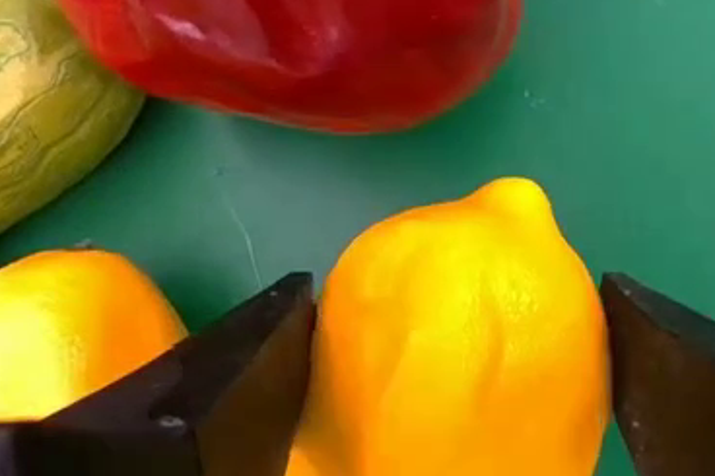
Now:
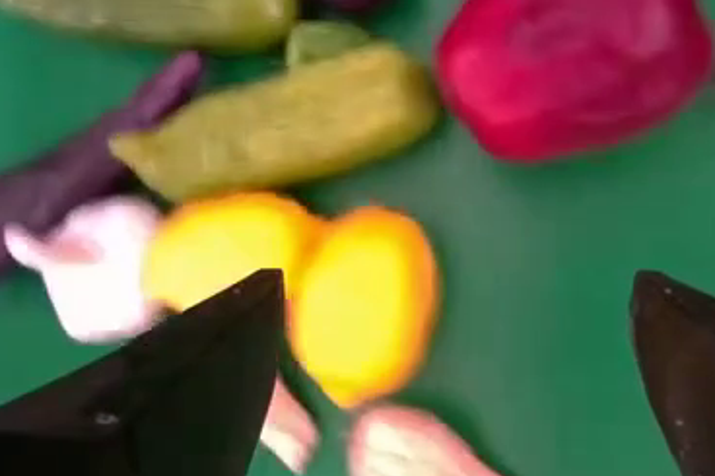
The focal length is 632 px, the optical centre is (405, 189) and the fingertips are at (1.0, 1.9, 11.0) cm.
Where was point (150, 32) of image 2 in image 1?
out of view
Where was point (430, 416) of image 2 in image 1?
out of view
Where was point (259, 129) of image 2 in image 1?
out of view
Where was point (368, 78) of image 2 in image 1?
out of view
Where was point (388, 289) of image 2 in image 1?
[35, 370]
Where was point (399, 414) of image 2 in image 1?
out of view
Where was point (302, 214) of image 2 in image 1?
out of view
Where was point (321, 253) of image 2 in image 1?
out of view
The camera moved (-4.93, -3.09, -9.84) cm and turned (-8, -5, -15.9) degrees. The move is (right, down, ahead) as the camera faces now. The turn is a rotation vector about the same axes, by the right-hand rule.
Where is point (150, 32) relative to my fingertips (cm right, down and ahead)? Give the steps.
In image 1: out of view, so can't triangulate
Estimated depth ~ 25.9 cm
Right of the camera = (x - centre x) * depth / focal length = (150 - 405) * 25.9 / 632 = -10.5 cm
Down from the camera = (y - centre y) * depth / focal length = (32 - 189) * 25.9 / 632 = -6.4 cm
From the fingertips = (right, down, depth) - fingertips = (-10.5, -6.4, 25.9) - (1.0, 1.9, 11.0) = (-11.5, -8.3, 14.9) cm
If I closed now, would that point be between the fingertips? no
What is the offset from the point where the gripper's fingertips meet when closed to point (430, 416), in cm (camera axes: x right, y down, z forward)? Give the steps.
In image 1: out of view, so can't triangulate
Estimated depth ~ 22.4 cm
Right of the camera = (x - centre x) * depth / focal length = (430 - 405) * 22.4 / 632 = 0.9 cm
Down from the camera = (y - centre y) * depth / focal length = (416 - 189) * 22.4 / 632 = 8.0 cm
From the fingertips = (right, down, depth) - fingertips = (0.9, 8.0, 22.4) - (1.0, 1.9, 11.0) = (-0.1, 6.1, 11.4) cm
If I closed now, would that point be between the fingertips? no
